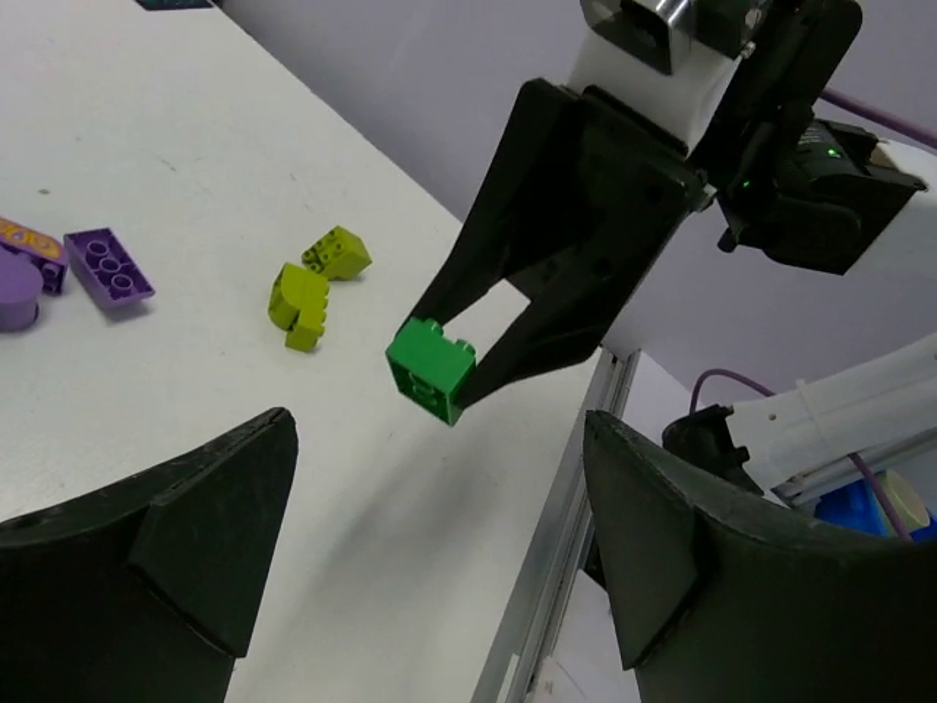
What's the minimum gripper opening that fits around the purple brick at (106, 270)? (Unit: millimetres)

37 millimetres

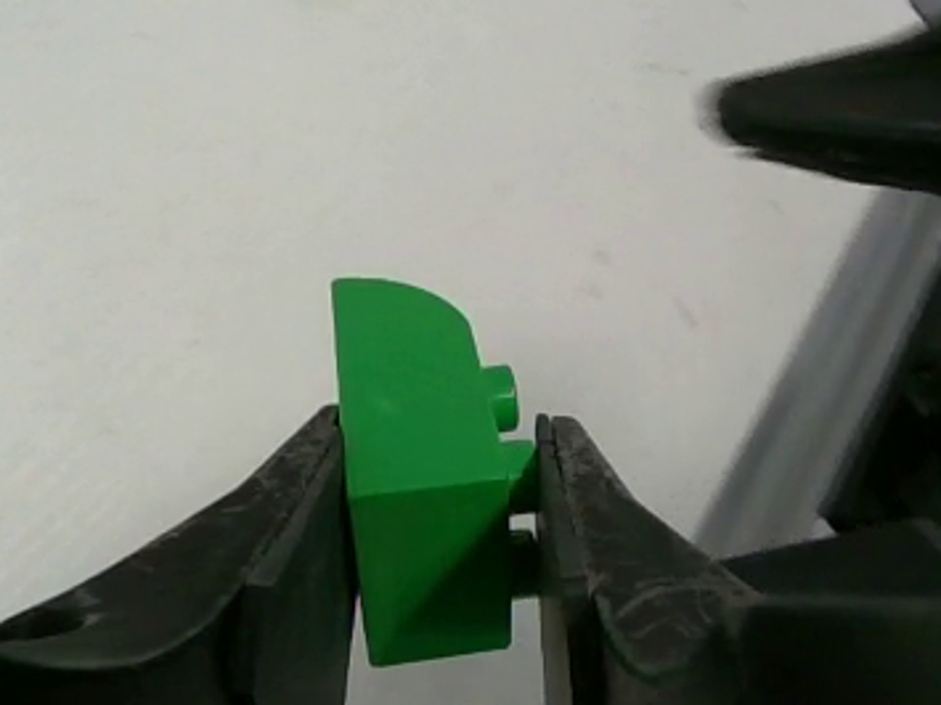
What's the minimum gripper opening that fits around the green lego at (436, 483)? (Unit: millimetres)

22 millimetres

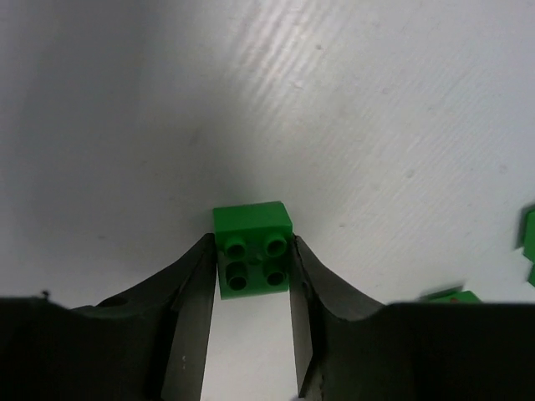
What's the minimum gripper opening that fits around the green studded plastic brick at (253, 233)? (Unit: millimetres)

29 millimetres

